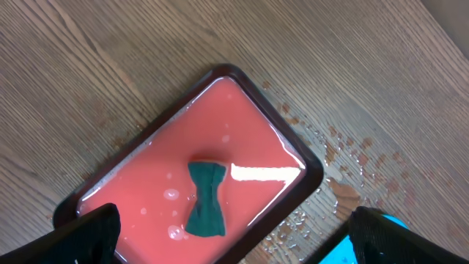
Query: In this picture, how far from the camera is the red tray located at (x=234, y=235)? A rough figure will do. Don't use digits.
Result: Three hundred eight millimetres.
Query: On the wrist camera, does the arm need to shift up or down to be pointed dead at the red tray located at (x=234, y=235)?
Result: Down.
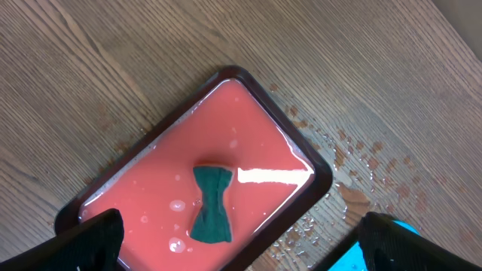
Query: In this picture, how far from the camera is the red tray located at (x=241, y=245)? A rough figure will do. Don't use digits.
Result: Three hundred eight millimetres.
Query: On the wrist camera, does the arm need to shift up or down to be pointed dead at the red tray located at (x=241, y=245)?
Result: Down.
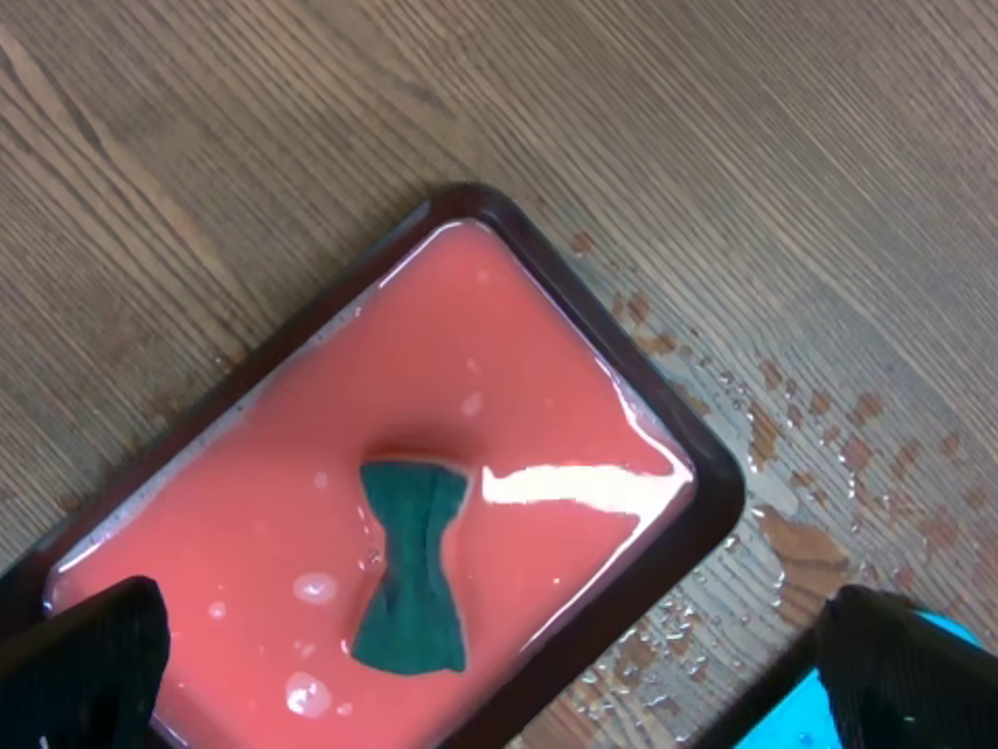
Query: In this picture, how far from the camera is the red tray located at (x=524, y=354)? A rough figure will do. Don't use digits.
Result: Three hundred seven millimetres.
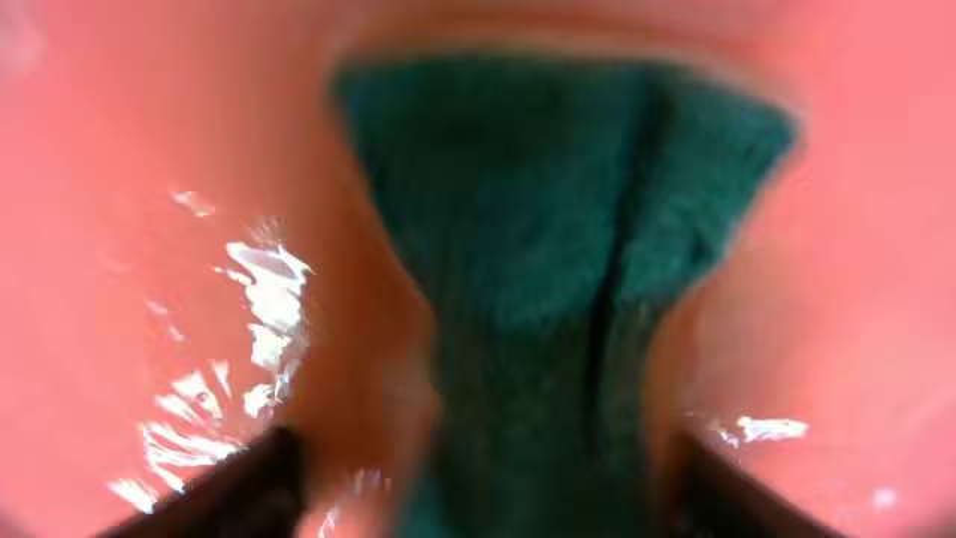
Query: In this picture, how far from the camera is the dark green cloth located at (x=553, y=224)? A rough figure will do. Don't use digits.
Result: Seventy-two millimetres.
